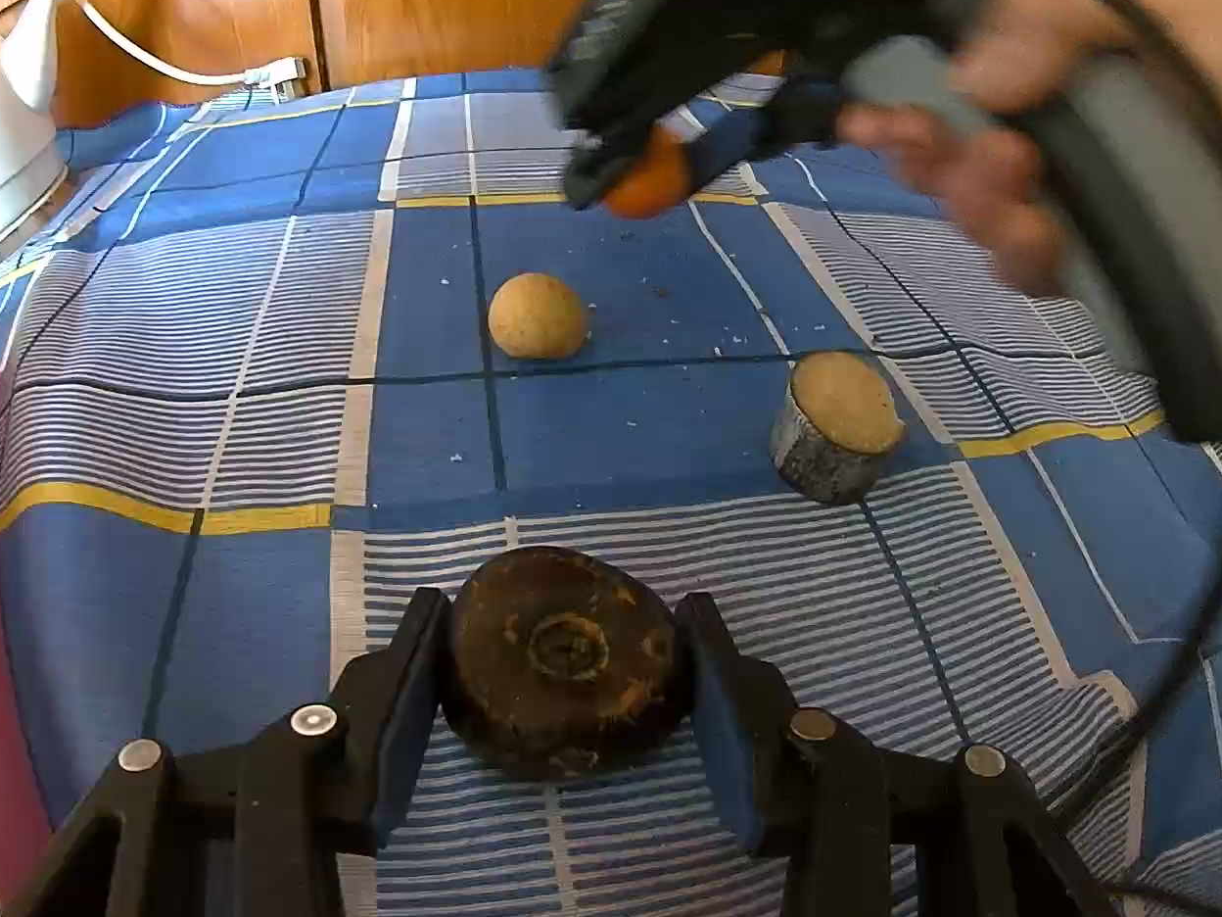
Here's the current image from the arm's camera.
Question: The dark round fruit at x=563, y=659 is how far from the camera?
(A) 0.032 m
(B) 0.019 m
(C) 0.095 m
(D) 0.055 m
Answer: C

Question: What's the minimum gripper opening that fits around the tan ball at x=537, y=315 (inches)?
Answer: 1.1 in

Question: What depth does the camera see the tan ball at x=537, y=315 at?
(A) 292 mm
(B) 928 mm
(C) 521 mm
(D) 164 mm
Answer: D

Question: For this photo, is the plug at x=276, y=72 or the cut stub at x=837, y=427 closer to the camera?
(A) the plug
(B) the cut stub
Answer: B

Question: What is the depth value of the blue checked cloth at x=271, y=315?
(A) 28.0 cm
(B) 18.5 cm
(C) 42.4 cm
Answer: B

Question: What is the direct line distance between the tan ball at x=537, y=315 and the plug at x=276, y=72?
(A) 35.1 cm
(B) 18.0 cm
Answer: A

